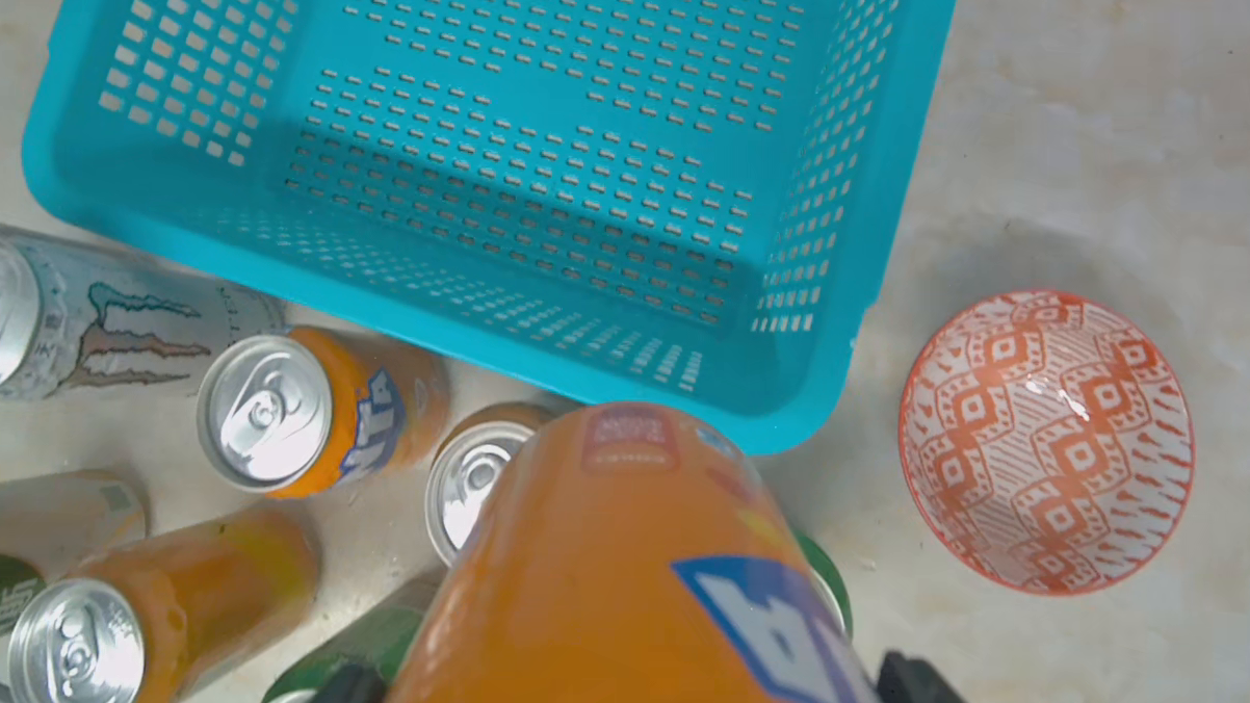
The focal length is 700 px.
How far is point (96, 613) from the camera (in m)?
0.265
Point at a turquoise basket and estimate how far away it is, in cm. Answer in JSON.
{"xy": [498, 40], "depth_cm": 38.8}
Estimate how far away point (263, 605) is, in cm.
32.0
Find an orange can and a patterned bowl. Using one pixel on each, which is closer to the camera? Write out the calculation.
Orange can: at (165, 612), depth ≈ 27.0 cm
Patterned bowl: at (1046, 438), depth ≈ 32.8 cm
Comparison: 27.0 < 32.8
Answer: orange can
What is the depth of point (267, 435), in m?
0.262
